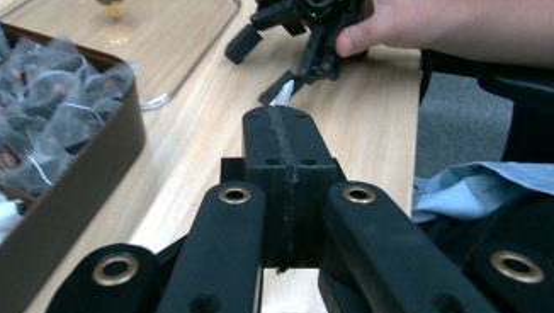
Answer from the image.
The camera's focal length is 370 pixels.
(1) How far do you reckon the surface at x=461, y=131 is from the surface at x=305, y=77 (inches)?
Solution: 45.0 inches
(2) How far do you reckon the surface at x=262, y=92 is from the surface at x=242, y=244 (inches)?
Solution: 12.3 inches
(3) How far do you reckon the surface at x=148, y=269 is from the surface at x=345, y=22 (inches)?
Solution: 11.7 inches
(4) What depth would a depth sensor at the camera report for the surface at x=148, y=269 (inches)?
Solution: 2.4 inches
